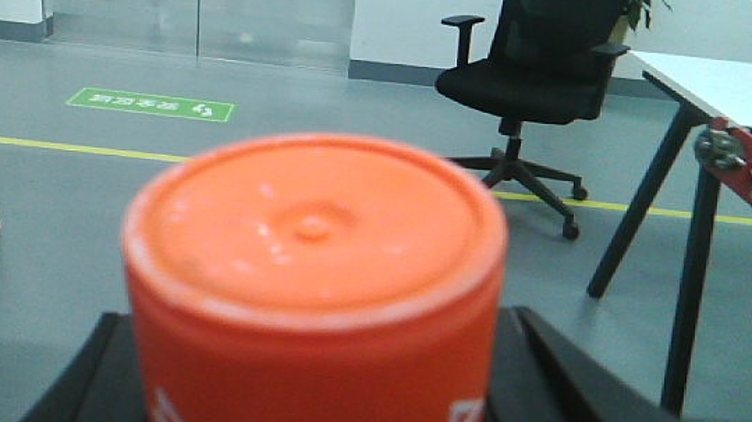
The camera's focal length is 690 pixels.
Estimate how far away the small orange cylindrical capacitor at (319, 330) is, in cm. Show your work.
True size ≈ 4.1 cm
Opposite edges: (134, 330), (495, 330)
Size in pixels = 495 - 134 = 361 px
Distance from the camera = focal length * true size / size in pixels = 690 * 4.1 / 361 = 7.8 cm
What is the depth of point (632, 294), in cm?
209.6
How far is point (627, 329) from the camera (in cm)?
192.7
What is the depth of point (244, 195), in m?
0.09
